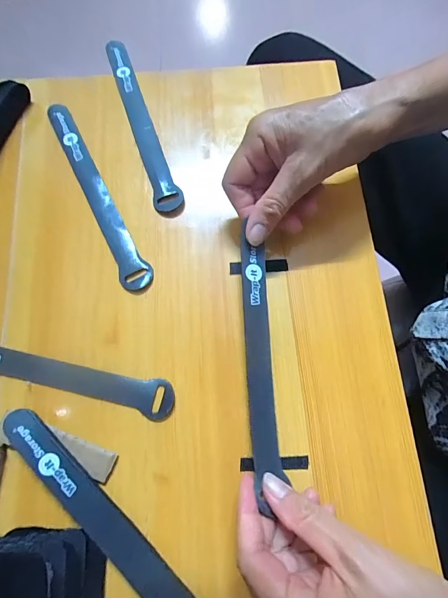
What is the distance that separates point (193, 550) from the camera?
222 millimetres

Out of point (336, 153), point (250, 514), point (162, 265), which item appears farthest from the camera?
point (162, 265)

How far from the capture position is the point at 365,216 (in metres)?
0.382

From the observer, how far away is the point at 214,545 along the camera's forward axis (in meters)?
0.223

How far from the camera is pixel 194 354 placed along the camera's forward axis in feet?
0.827

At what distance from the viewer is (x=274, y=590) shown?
16.3cm

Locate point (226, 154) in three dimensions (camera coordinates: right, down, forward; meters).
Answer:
(0.003, -0.180, 0.417)

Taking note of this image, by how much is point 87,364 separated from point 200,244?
0.425ft

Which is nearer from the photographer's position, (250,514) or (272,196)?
(250,514)

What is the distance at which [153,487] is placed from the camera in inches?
9.08

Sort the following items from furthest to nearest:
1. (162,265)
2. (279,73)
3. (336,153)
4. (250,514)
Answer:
1. (279,73)
2. (162,265)
3. (336,153)
4. (250,514)

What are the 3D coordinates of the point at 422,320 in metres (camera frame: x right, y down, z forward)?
(0.179, 0.020, 0.301)

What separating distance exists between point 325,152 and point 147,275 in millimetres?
157

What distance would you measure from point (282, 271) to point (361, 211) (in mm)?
172

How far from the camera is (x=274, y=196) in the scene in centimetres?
23.4

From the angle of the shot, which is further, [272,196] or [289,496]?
[272,196]

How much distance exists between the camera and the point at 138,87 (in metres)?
0.324

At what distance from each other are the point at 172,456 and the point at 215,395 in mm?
51

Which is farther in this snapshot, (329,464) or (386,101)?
(329,464)

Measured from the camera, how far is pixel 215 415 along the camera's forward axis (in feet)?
0.800

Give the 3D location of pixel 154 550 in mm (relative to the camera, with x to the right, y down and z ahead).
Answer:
(-46, 166, 221)

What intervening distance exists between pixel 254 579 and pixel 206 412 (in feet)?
0.327

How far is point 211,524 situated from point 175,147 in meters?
0.388
